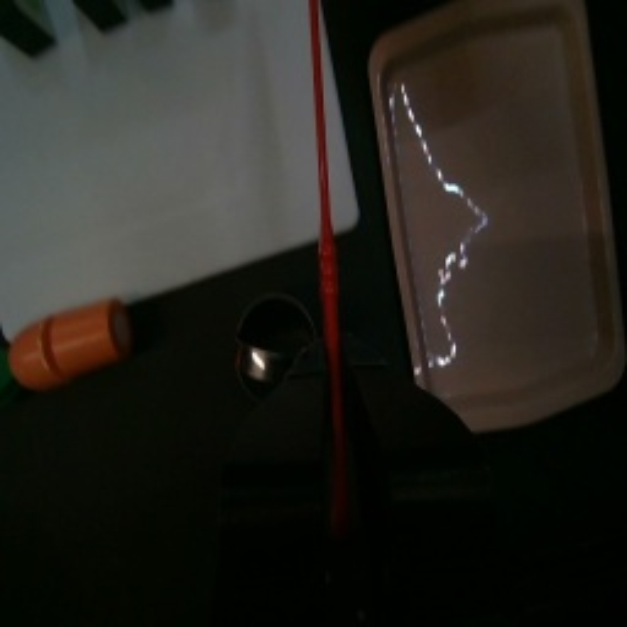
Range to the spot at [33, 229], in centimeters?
26.9 cm.
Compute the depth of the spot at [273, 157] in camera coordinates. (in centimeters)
26.4 cm.
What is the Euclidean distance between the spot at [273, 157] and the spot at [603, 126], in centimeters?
22.9 cm.
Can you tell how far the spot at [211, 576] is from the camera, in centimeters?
27.7 cm.
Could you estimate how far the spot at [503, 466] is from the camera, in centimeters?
27.1 cm.
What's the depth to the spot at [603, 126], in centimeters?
26.2 cm.
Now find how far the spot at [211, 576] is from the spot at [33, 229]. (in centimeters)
22.6 cm.
